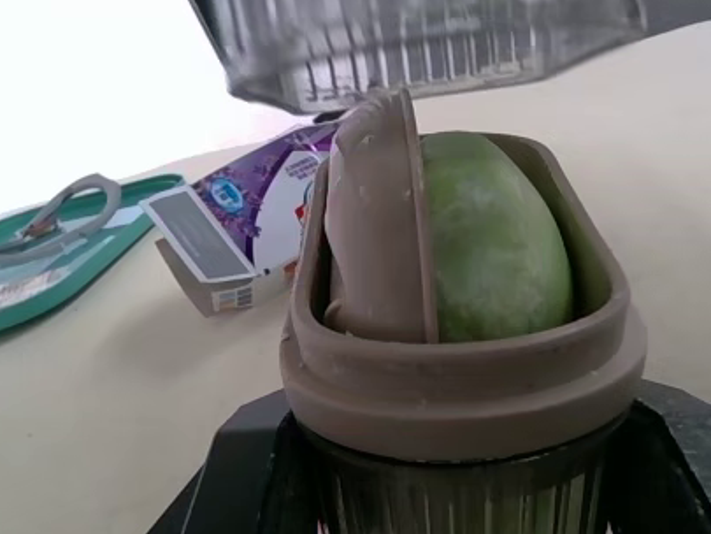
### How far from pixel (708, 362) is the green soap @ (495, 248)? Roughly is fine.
0.13 meters.

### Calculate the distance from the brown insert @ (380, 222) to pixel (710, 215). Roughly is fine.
0.22 meters.

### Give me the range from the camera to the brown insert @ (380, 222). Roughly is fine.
0.07 meters.

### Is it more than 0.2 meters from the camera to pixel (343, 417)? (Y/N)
N.

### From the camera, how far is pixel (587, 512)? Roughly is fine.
0.08 meters.

